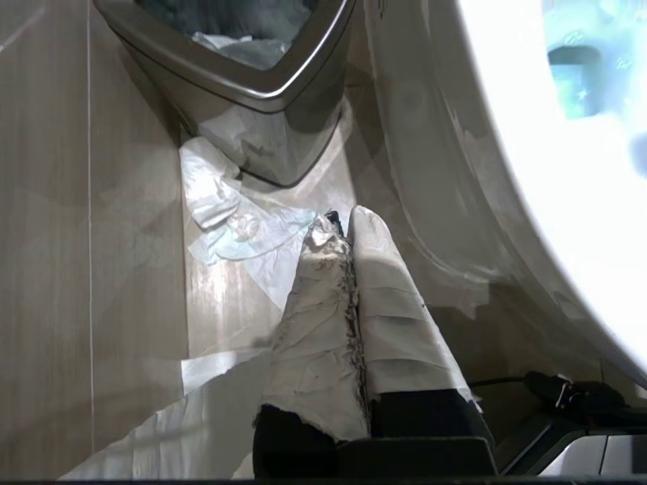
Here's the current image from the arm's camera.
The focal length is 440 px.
the waste bin at (x=248, y=74) observed depth (cm):
41
the surface at (x=371, y=106) depth from viewpoint (cm):
75
sensor-to-surface at (x=399, y=189) distance (cm):
73
estimated 3D distance, the surface at (x=0, y=418) to the waste bin at (x=248, y=74) (cm):
33
distance camera to the surface at (x=515, y=321) (cm):
69
the surface at (x=22, y=461) to the surface at (x=515, y=321) dist (cm):
64
